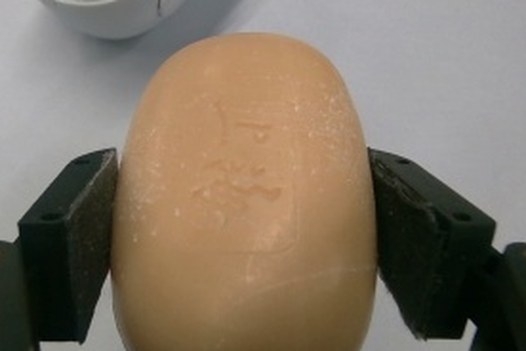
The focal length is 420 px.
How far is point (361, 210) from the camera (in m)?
0.09
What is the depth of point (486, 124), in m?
0.21
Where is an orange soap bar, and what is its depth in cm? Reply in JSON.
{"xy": [242, 268], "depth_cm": 7.5}
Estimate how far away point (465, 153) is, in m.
0.20
